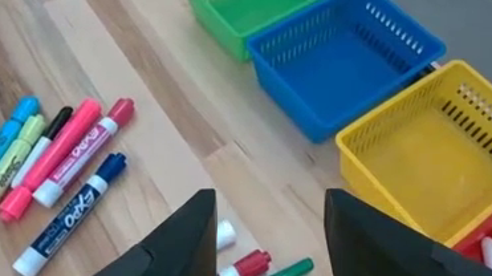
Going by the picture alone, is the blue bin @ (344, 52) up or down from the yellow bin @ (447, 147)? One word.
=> up
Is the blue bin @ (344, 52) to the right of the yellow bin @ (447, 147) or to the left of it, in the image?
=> left
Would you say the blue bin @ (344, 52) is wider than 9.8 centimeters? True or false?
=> true
